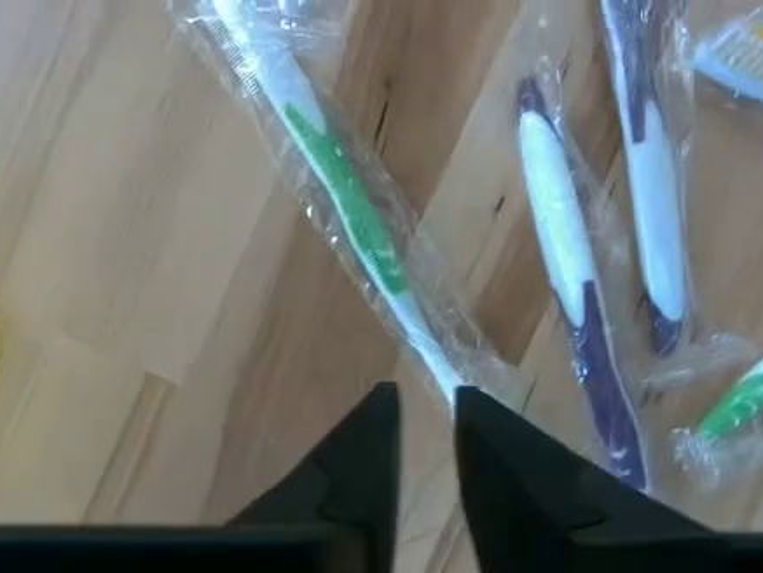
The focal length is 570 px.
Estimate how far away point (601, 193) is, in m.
0.157
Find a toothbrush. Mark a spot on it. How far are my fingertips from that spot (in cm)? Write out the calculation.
Where the fingertips would meet: pixel (424, 418), depth ≈ 11.0 cm
Toothbrush: pixel (552, 194), depth ≈ 15.3 cm
Forward = object depth − fingertip depth = 15.3 − 11.0 = 4.3 cm
Right of the fingertips ≈ 3.9 cm
Down from the fingertips ≈ -5.3 cm
Total distance = √(forward² + right² + down²) = √(4.3² + 3.9² + (-5.3)²) = 7.9 cm
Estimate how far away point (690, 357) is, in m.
0.158
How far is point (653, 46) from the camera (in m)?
0.154
